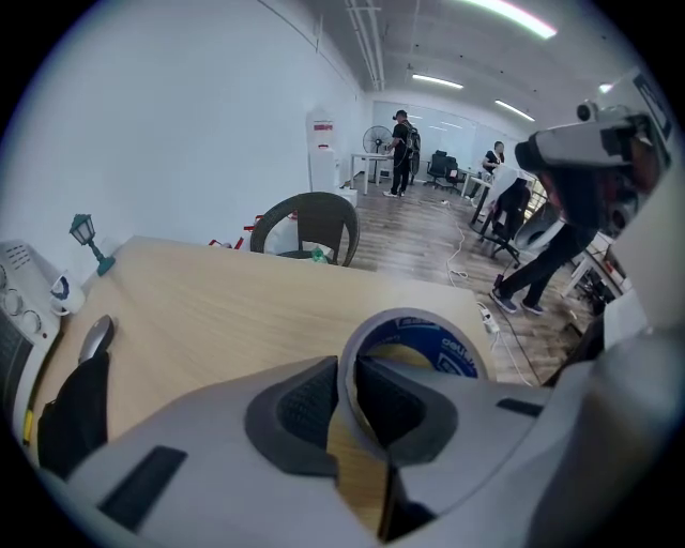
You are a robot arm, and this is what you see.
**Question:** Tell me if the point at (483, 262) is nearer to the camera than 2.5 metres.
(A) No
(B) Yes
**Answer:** B

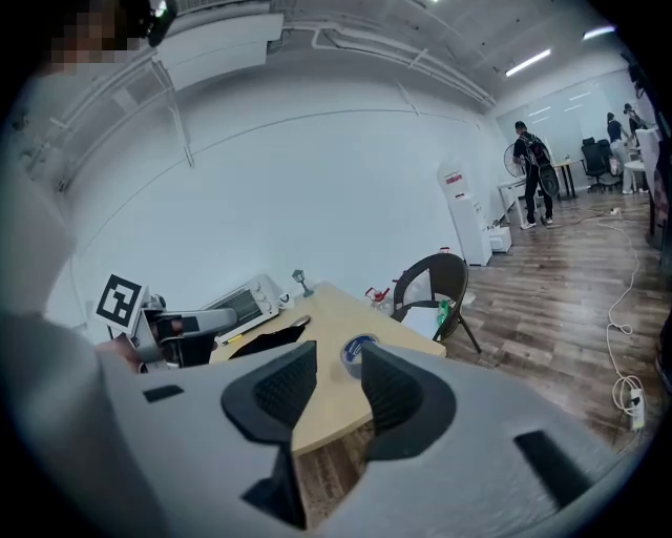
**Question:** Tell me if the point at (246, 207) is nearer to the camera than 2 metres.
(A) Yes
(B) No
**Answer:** A

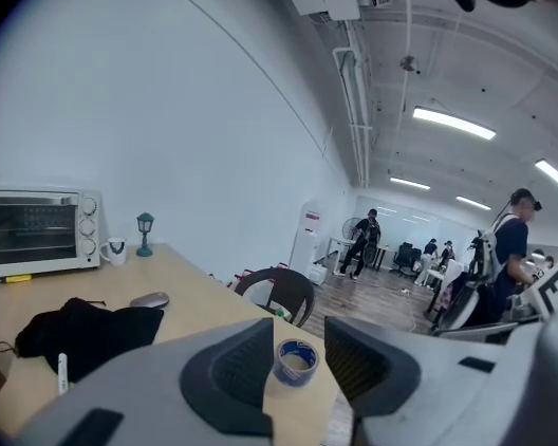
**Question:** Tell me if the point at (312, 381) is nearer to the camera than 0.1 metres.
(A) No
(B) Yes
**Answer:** A

